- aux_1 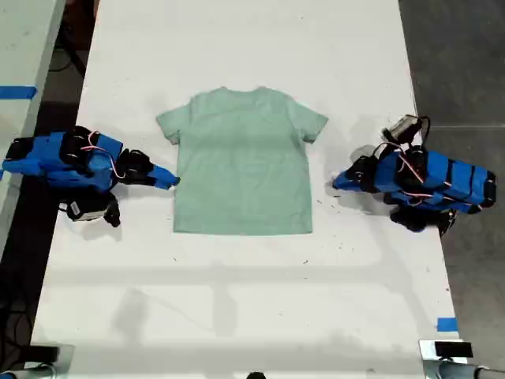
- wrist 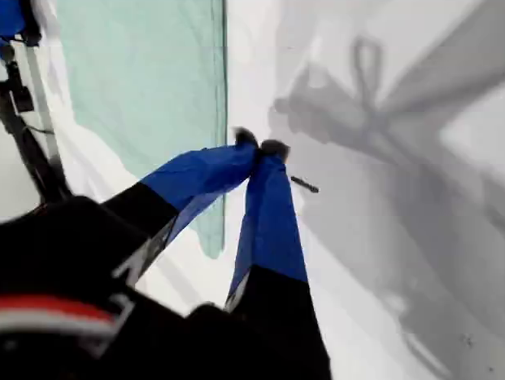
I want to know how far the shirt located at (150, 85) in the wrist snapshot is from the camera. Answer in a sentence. I'd estimate 27.6 cm.
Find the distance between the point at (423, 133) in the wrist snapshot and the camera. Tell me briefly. 13.1 cm.
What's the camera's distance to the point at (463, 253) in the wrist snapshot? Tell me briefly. Looks like 13.3 cm.
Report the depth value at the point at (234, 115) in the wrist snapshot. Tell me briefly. Maybe 21.2 cm.
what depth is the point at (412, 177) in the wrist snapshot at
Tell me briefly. 14.0 cm.
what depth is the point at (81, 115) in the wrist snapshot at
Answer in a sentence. The point at (81, 115) in the wrist snapshot sits about 43.1 cm away.
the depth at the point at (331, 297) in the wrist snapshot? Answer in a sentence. It's 19.3 cm away.
